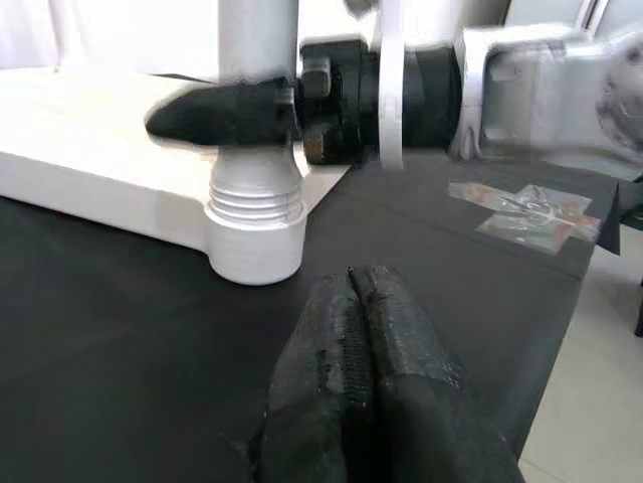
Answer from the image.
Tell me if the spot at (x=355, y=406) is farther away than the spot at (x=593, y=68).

No.

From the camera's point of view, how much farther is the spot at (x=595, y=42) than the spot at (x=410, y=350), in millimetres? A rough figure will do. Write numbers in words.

One hundred four millimetres.

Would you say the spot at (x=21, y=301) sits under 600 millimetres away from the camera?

Yes.

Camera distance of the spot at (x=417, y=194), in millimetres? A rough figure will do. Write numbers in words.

Four hundred twenty-three millimetres.

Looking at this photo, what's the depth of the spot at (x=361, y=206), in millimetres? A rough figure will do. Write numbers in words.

Three hundred eighty-four millimetres.

